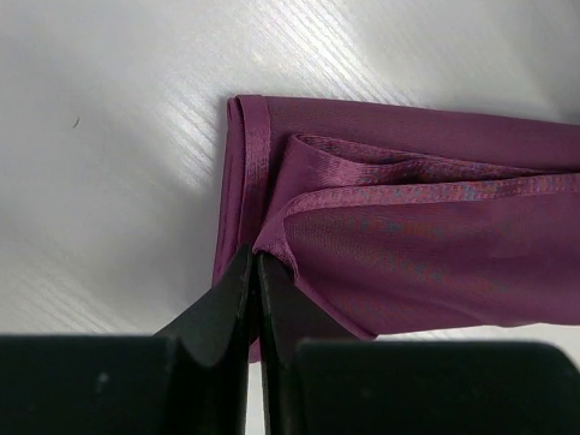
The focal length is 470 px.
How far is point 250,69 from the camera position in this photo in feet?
0.547

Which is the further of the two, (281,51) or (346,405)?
(281,51)

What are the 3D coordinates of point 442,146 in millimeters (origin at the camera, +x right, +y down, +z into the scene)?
(60, -28, 189)

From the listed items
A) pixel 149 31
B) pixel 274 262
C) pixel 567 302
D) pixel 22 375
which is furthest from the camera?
pixel 567 302

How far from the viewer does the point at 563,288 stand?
8.28 inches

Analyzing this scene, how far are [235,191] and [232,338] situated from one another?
0.092 metres

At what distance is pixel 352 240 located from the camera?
17.9 cm

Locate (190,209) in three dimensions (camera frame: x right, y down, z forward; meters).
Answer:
(-0.037, -0.003, 0.171)

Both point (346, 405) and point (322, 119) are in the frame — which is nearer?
point (346, 405)

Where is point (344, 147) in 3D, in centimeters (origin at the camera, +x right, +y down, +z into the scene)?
(2.0, -2.6, 17.4)

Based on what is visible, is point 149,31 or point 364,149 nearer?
point 149,31

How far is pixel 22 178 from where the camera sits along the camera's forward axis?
0.150 m

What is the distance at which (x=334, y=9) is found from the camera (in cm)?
17.2

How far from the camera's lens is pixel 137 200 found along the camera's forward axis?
164mm

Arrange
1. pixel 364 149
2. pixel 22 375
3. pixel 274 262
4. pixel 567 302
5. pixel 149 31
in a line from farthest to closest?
pixel 567 302 → pixel 364 149 → pixel 149 31 → pixel 274 262 → pixel 22 375

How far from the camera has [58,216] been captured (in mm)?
157

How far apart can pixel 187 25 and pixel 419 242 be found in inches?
4.64

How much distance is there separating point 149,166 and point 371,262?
9.0 centimetres

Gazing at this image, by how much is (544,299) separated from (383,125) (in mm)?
105

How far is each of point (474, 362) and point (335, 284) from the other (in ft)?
0.486

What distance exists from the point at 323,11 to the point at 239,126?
5.4cm

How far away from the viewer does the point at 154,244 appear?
17.0 cm

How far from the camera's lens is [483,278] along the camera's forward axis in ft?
0.651
